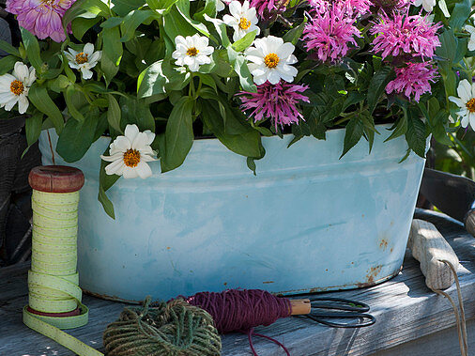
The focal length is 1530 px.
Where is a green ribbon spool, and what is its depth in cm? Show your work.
Location: (56, 258)
Edges: (51, 165), (63, 346)
Span in pixels = sqrt((63 - 51)^2 + (346 - 165)^2) = 181 px
Actual span: about 18.6 cm
Distance from the camera = focal length * actual span / span in pixels = 1530 * 18.6 / 181 = 157.2 cm
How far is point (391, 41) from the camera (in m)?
1.567
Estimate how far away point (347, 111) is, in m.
1.649
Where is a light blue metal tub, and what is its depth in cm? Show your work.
Location: (251, 221)
Edges: (80, 236), (415, 202)
Span in pixels = sqrt((415 - 80)^2 + (236 - 202)^2) = 337 px
Actual span: about 36.2 cm
Distance from the camera = focal length * actual span / span in pixels = 1530 * 36.2 / 337 = 164.4 cm
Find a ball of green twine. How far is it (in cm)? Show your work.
Location: (161, 336)
Edges: (102, 337), (220, 335)
Span in pixels = sqrt((220 - 102)^2 + (337 - 335)^2) = 118 px
Actual span: about 11.6 cm
Distance from the camera = focal length * actual span / span in pixels = 1530 * 11.6 / 118 = 150.4 cm
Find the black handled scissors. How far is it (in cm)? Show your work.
Location: (340, 313)
Edges: (299, 315), (375, 318)
Span in pixels = sqrt((375 - 299)^2 + (318 - 315)^2) = 76 px
Actual span: about 8.3 cm
Distance from the camera = focal length * actual span / span in pixels = 1530 * 8.3 / 76 = 167.1 cm
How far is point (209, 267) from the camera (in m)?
1.635
